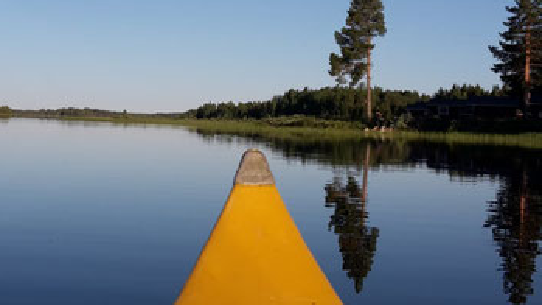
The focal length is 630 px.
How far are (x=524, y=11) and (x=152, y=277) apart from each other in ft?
221

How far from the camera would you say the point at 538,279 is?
9482mm

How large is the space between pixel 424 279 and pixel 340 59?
64.0 meters

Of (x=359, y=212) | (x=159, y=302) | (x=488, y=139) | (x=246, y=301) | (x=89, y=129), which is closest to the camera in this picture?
(x=246, y=301)

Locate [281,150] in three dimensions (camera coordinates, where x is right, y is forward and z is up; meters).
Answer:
(0.61, 39.18, 0.16)

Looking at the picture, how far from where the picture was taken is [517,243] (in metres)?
12.1

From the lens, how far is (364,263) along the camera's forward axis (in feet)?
32.4

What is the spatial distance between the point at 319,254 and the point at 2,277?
15.8 feet

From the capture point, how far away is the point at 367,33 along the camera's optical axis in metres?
72.5

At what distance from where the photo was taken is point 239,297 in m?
4.07

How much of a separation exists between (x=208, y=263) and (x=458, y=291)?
17.2ft

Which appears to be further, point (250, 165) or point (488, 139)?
point (488, 139)

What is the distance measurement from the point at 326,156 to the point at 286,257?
99.3ft

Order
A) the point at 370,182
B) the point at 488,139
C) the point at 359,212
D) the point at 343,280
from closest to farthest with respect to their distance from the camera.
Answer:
1. the point at 343,280
2. the point at 359,212
3. the point at 370,182
4. the point at 488,139

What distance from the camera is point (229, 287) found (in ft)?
13.5

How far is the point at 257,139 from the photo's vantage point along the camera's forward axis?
56.2m

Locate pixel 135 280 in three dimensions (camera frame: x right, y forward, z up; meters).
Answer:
(-1.79, 8.33, -1.69)

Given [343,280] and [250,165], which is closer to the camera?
[250,165]

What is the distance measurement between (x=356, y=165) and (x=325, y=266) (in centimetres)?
1914

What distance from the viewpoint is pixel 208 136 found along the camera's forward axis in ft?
211

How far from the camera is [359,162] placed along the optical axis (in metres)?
30.4

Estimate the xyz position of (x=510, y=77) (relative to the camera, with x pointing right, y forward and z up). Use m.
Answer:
(25.35, 69.87, 8.11)

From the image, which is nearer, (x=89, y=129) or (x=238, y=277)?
(x=238, y=277)
